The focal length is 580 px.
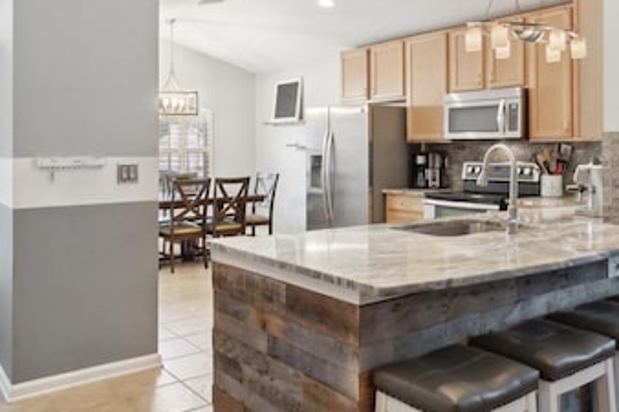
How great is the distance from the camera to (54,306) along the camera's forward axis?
295cm

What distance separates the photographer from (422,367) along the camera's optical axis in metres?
1.80

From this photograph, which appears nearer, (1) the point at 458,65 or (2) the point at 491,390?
(2) the point at 491,390

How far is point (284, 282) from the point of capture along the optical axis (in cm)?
208

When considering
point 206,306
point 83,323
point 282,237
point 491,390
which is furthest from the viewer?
point 206,306

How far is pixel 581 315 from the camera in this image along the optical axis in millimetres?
2432

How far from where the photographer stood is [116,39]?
3065mm

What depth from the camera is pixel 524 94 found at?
15.4ft

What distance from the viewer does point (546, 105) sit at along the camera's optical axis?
458 centimetres

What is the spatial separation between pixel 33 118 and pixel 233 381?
1675mm

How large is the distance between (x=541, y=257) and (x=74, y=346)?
2345 mm

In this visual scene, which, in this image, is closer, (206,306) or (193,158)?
(206,306)

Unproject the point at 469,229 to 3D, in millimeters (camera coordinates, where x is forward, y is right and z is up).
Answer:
(3004, 784, -112)

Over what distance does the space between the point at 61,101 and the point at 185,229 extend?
2.97 meters

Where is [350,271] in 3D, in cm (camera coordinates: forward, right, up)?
(182, 12, -20)

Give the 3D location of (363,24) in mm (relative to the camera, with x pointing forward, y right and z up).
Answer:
(5625, 510, 1777)

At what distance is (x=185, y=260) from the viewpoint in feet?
20.8

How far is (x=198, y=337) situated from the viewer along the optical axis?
3881mm

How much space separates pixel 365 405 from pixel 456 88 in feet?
12.7

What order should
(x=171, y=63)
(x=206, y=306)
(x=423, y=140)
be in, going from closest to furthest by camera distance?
(x=206, y=306), (x=423, y=140), (x=171, y=63)

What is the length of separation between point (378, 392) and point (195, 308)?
298cm

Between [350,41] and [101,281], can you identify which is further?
[350,41]

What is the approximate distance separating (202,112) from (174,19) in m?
1.62
